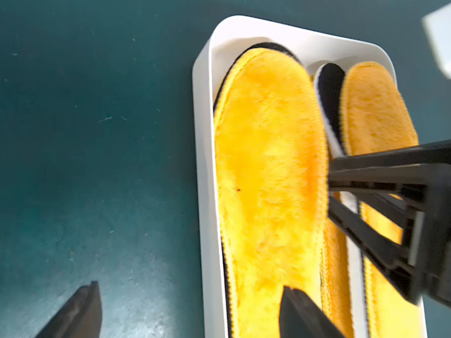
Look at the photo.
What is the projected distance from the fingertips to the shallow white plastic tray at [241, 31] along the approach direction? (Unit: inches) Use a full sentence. Ignoring sideways offset, the shallow white plastic tray at [241, 31] is ahead of the fingertips along the tool axis by 5.6 inches.
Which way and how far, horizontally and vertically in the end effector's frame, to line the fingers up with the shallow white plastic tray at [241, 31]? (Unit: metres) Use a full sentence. In the tool frame, pointing the fingers straight at the shallow white plastic tray at [241, 31] calls for a shift of 0.032 metres right and 0.061 metres up.
